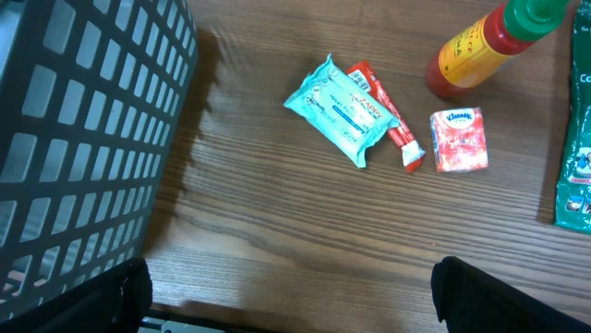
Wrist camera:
### lateral offset of the bottle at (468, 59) from the gripper fingers?
right by 172 millimetres

### gripper to the wipes pack at (329, 101): go left or go right?
right

### Please estimate how far the bottle lies ahead of the gripper tips along its pointing axis.
243 millimetres

### Report the distance the wipes pack at (329, 101) lies ahead of the fingertips along the gripper's heading.
287 millimetres

### Determine how far the end effector tips are from the grey plastic lattice basket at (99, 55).
189 millimetres

